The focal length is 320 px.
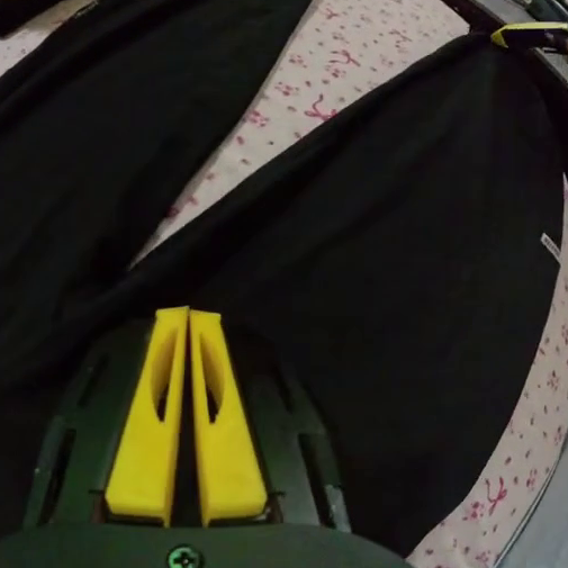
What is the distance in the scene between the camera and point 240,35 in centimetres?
25.2

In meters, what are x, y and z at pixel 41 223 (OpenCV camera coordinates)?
(-0.160, -0.046, 0.169)

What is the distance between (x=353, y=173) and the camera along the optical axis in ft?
0.729

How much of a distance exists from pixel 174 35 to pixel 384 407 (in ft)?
1.151

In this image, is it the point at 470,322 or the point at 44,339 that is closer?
the point at 44,339

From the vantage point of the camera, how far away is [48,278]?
0.517 feet

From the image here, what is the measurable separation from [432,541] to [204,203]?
0.283 m

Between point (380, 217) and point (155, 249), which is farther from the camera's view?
point (380, 217)

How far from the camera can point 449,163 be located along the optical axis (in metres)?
0.247

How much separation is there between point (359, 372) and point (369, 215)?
10.2 cm

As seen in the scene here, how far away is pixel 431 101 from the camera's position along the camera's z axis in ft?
0.880

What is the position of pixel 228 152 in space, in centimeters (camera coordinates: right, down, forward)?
(-3.5, -9.3, 21.3)

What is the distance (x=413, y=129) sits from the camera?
24.9 centimetres

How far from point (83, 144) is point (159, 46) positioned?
0.129 metres

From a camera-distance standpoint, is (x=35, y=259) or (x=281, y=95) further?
(x=281, y=95)

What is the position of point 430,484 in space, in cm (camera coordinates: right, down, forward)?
(10.6, 12.4, 17.8)

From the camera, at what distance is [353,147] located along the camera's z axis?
229mm

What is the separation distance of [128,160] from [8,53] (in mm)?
271

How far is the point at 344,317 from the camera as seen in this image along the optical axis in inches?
7.57

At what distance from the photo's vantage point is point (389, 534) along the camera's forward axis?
0.164m

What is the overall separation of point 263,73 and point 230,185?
12.0 centimetres
